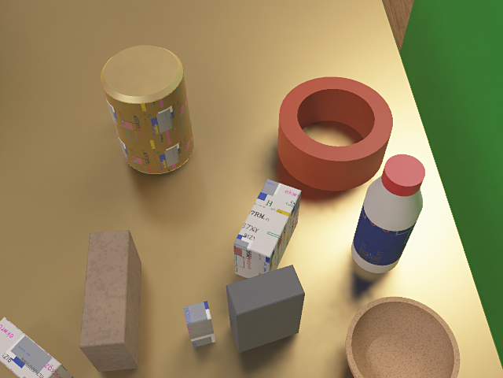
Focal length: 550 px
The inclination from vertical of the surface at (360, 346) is 40 degrees.
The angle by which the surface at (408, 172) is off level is 0 degrees.
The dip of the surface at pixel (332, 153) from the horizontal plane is 0 degrees.
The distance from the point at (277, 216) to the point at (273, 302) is 9.1 centimetres.
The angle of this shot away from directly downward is 35 degrees.
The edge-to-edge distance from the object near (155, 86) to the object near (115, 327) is 9.8 centimetres.
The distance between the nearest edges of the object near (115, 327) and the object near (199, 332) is 4.2 centimetres.
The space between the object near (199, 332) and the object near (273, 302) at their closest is 1.5 centimetres.
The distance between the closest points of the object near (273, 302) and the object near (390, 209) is 7.7 centimetres.
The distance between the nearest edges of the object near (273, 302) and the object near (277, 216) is 2.3 centimetres.
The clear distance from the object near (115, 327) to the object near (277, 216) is 8.5 centimetres.
